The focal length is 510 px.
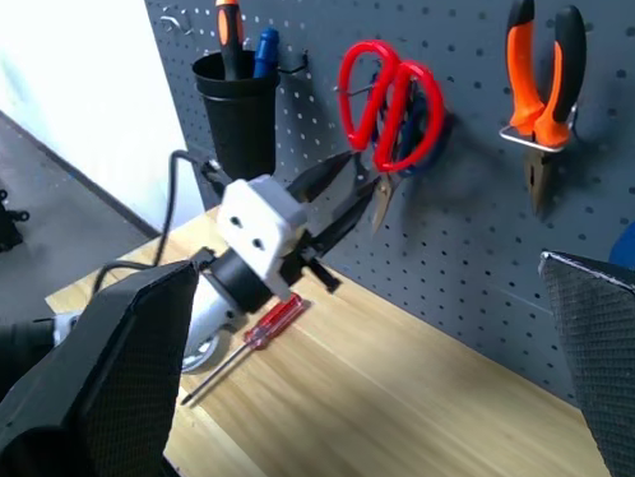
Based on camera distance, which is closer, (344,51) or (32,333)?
(32,333)

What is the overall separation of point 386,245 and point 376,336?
103 millimetres

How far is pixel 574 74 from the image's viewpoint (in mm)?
273

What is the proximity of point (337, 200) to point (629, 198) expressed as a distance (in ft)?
0.68

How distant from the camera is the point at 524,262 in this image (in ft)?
1.41

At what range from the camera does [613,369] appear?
7.8 centimetres

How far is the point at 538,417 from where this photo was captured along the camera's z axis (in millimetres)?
451

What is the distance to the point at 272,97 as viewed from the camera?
46.9cm

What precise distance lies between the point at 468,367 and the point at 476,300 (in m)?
0.07

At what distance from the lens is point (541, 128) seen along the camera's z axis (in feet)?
1.01

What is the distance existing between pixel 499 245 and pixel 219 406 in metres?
0.32

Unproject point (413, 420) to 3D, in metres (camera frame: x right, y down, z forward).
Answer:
(0.090, 0.171, 0.468)

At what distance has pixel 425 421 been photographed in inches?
18.32

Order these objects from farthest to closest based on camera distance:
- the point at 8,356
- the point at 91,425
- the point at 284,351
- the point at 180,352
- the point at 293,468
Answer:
the point at 284,351 → the point at 293,468 → the point at 8,356 → the point at 180,352 → the point at 91,425

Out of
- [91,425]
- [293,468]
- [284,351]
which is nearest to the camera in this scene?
[91,425]

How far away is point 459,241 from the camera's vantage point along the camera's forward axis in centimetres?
47.9

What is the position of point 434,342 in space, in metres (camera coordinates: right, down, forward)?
(0.126, 0.112, 0.541)

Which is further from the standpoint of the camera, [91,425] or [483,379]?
[483,379]

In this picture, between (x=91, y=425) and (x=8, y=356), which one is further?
(x=8, y=356)

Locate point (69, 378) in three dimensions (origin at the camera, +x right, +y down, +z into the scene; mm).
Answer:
(-31, 18, 63)

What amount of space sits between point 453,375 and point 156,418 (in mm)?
465

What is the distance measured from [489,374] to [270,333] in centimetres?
24.0

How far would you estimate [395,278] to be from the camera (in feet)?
1.92
